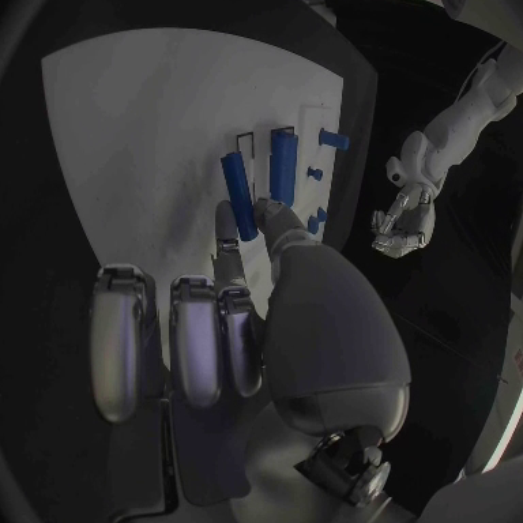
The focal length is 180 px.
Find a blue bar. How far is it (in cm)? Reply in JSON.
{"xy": [283, 146], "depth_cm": 14.6}
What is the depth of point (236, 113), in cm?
12.8
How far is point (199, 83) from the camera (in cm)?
9.6
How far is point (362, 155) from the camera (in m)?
0.543
